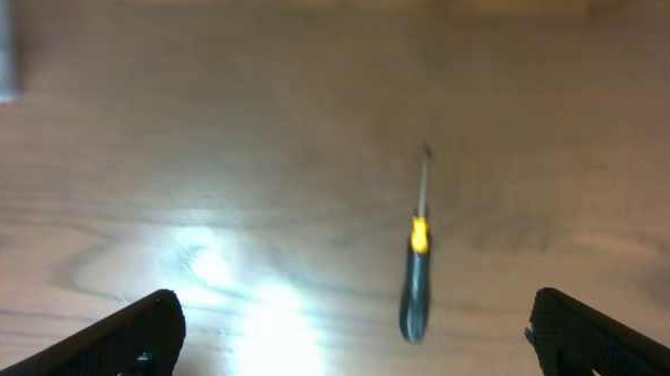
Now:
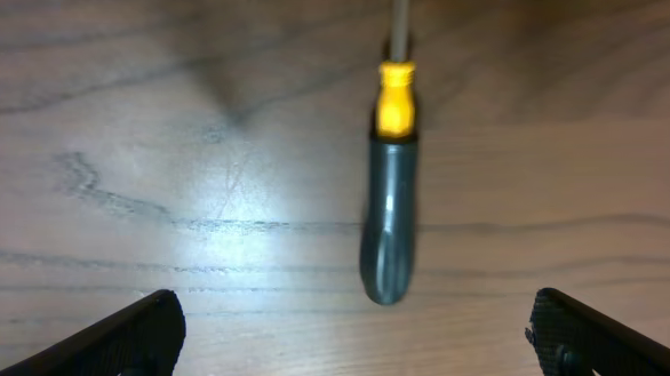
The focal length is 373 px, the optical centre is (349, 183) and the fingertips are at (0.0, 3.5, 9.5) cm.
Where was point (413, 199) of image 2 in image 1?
[427, 284]
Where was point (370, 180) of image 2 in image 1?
[407, 272]
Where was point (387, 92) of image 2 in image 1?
[415, 230]
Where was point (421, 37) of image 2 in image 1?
[432, 208]
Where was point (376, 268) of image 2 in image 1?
[407, 318]
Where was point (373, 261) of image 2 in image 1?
[405, 314]
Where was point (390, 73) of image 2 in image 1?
[417, 221]
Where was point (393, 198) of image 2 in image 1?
[418, 282]
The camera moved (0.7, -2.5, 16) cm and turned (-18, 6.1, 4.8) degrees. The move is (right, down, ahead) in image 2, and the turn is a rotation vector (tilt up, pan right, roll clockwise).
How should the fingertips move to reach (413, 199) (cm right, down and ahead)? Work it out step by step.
Same point in image 1: (427, 284)
Lens distortion: small
With the camera's turn undone = (427, 284) rotated by (18, -6.1, -4.8) degrees = (387, 159)
Disparity in y = 159 - 199 = -40 px
Pixels from centre = 159 - 183 = -24 px
Depth = (focal length * move down - pixels from centre * move ahead) / disparity = (373 * (-2.5) - (-24) * 16) / (-40) = (-932.5 - (-384)) / (-40) = -548.5 / (-40) = 13.7 cm
Right of the camera = (x - centre x) * depth / focal length = (413 - 349) * 13.7 / 373 = 2.4 cm
Down from the camera = (y - centre y) * depth / focal length = (199 - 183) * 13.7 / 373 = 0.6 cm
Offset = (right, down, depth) - fingertips = (2.4, 0.6, 13.7) - (0.0, 3.5, 9.5) = (2.4, -2.9, 4.2) cm
Between the fingers? no
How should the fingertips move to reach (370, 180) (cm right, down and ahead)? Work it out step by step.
Same point in image 1: (407, 272)
Lens distortion: small
With the camera's turn undone = (407, 272) rotated by (18, -6.1, -4.8) degrees = (368, 150)
Disparity in y = 150 - 180 = -30 px
Pixels from centre = 150 - 183 = -33 px
Depth = (focal length * move down - pixels from centre * move ahead) / disparity = (373 * (-2.5) - (-33) * 16) / (-30) = (-932.5 - (-528)) / (-30) = -404.5 / (-30) = 13.5 cm
Right of the camera = (x - centre x) * depth / focal length = (370 - 349) * 13.5 / 373 = 0.8 cm
Down from the camera = (y - centre y) * depth / focal length = (180 - 183) * 13.5 / 373 = -0.1 cm
Offset = (right, down, depth) - fingertips = (0.8, -0.1, 13.5) - (0.0, 3.5, 9.5) = (0.8, -3.6, 4.0) cm
Between the fingers? no
